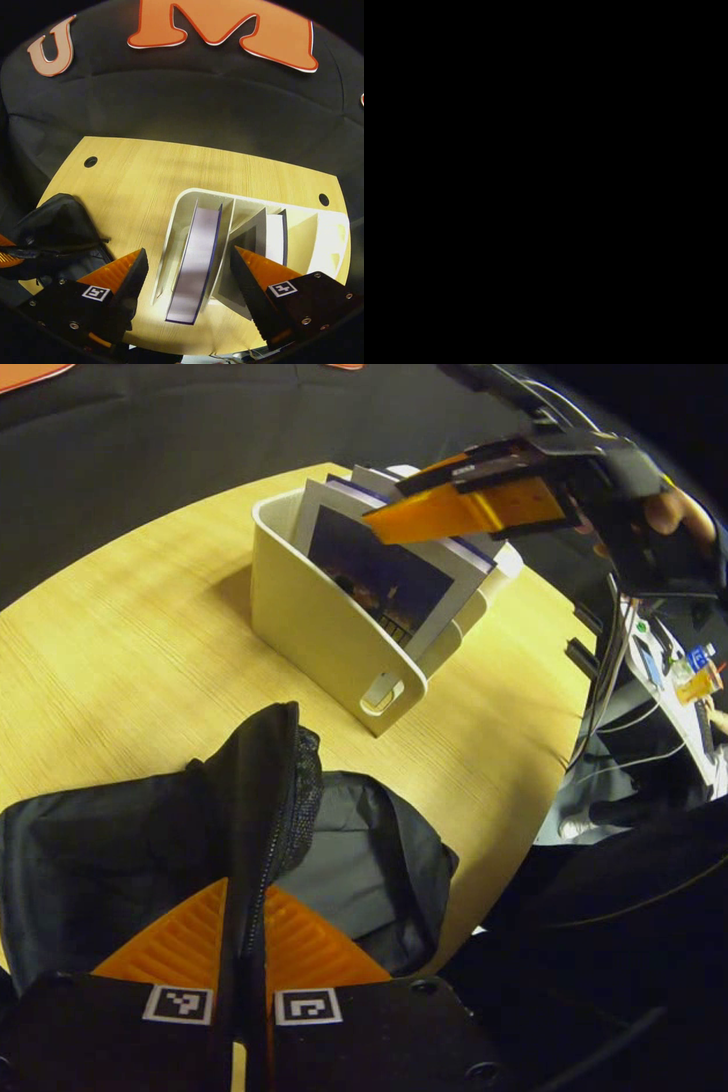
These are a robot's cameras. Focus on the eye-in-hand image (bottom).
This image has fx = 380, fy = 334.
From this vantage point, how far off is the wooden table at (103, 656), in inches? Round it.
14 in
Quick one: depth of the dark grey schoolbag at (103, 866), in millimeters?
235 mm
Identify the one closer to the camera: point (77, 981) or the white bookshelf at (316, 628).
Point (77, 981)
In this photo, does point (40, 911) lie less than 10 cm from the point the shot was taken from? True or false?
False
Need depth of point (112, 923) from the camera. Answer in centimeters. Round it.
22 cm
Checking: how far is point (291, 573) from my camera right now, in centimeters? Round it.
32 cm
